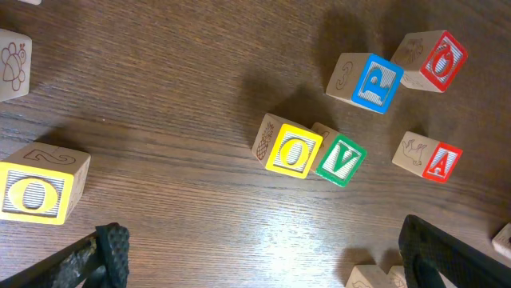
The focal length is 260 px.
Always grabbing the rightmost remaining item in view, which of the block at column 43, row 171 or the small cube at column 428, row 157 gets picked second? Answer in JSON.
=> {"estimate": "the block"}
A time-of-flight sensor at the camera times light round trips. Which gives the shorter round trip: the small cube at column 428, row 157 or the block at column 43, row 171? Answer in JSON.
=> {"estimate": "the block"}
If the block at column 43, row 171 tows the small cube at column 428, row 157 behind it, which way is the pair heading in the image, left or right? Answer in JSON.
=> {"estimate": "left"}
